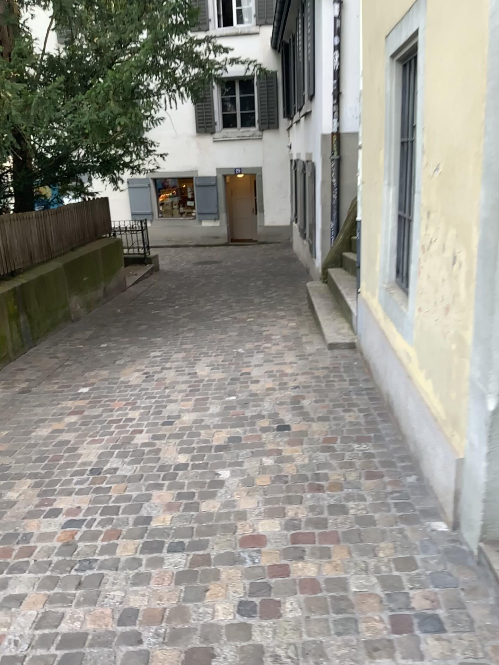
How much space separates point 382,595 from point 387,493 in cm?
69

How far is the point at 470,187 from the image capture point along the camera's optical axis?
1996 millimetres

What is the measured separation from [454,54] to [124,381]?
3494 millimetres

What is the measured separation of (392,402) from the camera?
3430 mm

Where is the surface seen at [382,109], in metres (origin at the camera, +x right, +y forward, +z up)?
(0.88, 3.64, 1.42)

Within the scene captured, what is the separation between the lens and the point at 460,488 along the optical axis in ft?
7.17

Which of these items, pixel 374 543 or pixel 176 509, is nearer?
pixel 374 543

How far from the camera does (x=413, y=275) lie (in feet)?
9.34

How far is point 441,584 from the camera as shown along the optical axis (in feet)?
6.72

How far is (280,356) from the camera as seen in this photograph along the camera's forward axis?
16.2 ft

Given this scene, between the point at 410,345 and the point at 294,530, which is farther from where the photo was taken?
the point at 410,345

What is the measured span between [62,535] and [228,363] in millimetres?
2495

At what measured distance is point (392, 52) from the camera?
3387mm

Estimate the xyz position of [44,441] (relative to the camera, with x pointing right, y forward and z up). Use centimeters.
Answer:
(-135, 364, -77)

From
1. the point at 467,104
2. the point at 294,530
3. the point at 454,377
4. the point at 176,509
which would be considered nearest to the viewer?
the point at 467,104

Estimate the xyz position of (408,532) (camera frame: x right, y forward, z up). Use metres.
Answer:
(0.68, 2.37, -0.89)

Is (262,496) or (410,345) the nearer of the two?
(262,496)

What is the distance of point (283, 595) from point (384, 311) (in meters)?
2.29

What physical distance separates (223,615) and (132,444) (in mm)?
1652

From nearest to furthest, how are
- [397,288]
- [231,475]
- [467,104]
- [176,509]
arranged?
1. [467,104]
2. [176,509]
3. [231,475]
4. [397,288]

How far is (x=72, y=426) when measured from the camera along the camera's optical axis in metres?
3.86

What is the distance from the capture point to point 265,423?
12.0ft

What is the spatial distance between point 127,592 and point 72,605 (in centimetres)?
21
